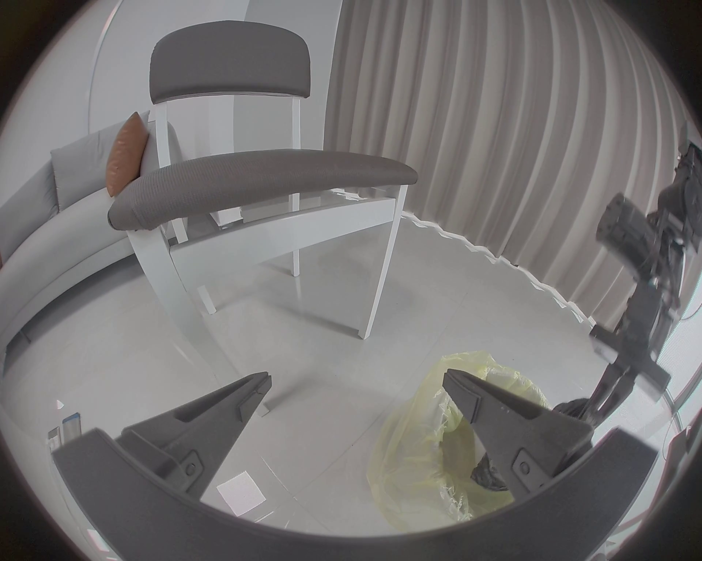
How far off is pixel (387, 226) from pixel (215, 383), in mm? 515 millimetres
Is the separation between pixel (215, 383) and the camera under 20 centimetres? no
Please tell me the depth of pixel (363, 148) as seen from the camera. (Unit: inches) 53.5 inches
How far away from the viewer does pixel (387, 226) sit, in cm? 32.0 centimetres
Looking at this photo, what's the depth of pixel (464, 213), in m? 1.079 metres
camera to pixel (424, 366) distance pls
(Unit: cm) 46.3 centimetres
